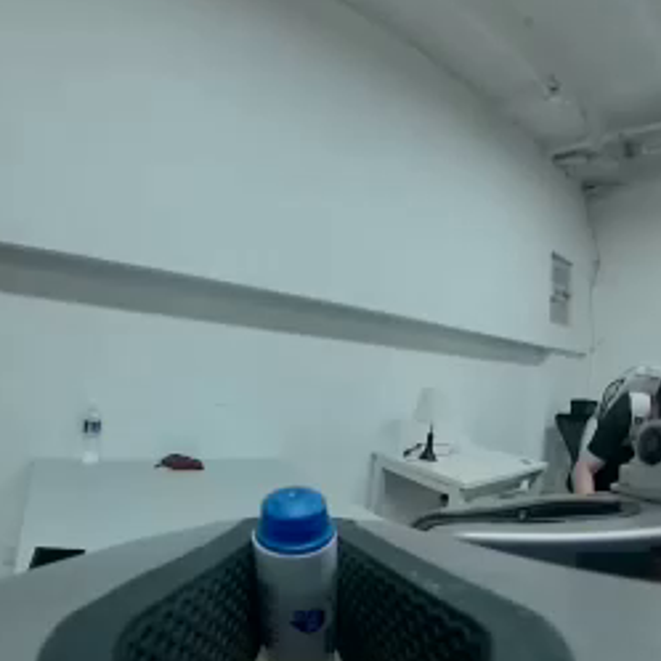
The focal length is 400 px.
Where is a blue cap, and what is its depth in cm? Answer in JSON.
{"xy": [293, 526], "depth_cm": 8.8}
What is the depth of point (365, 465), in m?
1.772
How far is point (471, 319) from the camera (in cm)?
194.4
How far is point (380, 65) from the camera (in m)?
1.630
